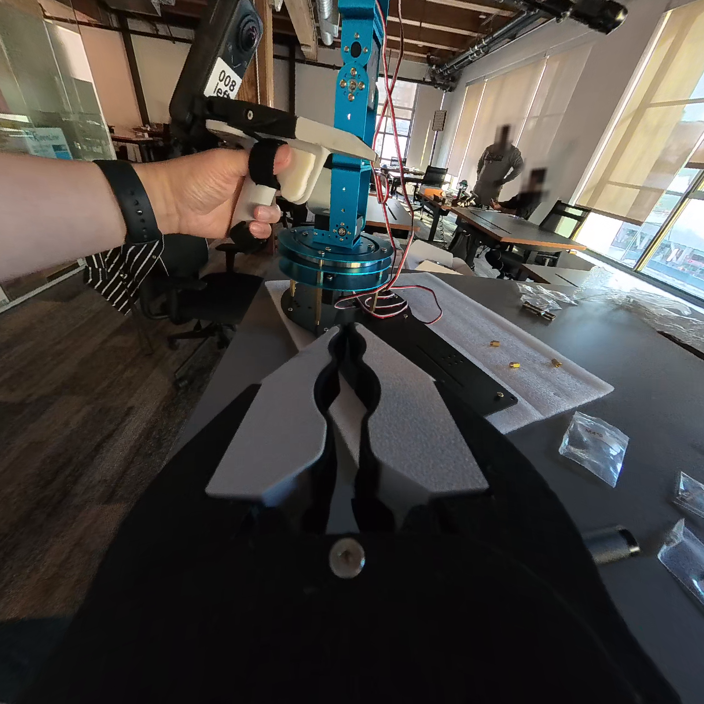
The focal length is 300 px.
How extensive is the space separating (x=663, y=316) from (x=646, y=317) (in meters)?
0.02

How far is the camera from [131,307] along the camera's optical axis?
152.6 cm

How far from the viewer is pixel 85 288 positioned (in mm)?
2393

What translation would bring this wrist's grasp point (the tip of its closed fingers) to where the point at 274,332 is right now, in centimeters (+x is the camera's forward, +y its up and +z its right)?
(15.9, 0.7, -8.0)

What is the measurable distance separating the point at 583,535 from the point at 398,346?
0.633 feet

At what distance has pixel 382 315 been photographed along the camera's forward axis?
350mm

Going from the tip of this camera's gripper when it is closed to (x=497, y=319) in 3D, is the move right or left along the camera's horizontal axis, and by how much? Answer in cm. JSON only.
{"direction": "right", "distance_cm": 19.4}

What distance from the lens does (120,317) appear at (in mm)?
2114

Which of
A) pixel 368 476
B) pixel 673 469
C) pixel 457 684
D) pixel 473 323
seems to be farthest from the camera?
pixel 473 323

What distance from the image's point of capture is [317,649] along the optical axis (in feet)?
0.13

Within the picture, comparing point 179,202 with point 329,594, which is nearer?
point 329,594

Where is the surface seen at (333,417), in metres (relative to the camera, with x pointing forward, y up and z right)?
(0.224, -0.050, -0.014)

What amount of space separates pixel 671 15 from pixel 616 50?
0.54 metres

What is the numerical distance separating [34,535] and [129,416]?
53.5cm

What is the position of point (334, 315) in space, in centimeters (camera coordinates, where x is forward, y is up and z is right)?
(33.6, 4.2, -2.0)

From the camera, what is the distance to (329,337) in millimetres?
120

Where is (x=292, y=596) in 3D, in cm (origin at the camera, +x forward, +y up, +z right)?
(4.6, -3.8, -0.9)

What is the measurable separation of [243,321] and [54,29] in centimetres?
385.1

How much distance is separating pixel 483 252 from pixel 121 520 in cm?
487.8

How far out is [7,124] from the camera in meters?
2.01

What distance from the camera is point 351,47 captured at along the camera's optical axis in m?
0.22

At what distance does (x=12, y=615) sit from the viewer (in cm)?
85.3

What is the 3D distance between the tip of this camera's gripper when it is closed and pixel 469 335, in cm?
24.2

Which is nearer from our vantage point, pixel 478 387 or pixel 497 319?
pixel 478 387

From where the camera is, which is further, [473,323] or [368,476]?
[473,323]

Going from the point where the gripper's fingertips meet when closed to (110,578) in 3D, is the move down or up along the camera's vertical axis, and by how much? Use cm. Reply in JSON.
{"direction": "down", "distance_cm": 5.2}

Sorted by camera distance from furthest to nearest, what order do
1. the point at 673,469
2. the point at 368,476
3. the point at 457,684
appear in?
the point at 673,469, the point at 368,476, the point at 457,684
